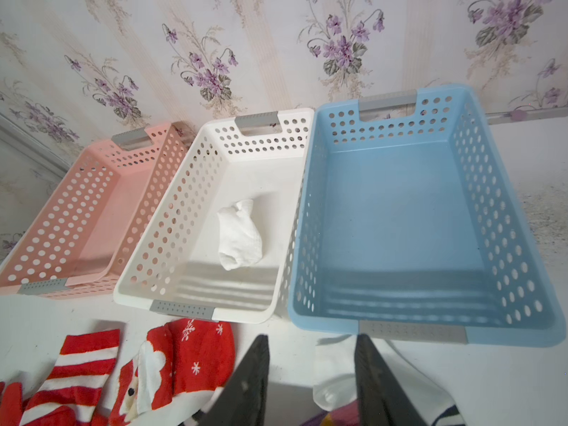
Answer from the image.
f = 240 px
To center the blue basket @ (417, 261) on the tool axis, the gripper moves 13.3 cm to the right and 9.3 cm down.
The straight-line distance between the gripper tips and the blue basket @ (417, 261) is 23.9 cm.
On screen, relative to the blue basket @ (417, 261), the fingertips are lower.
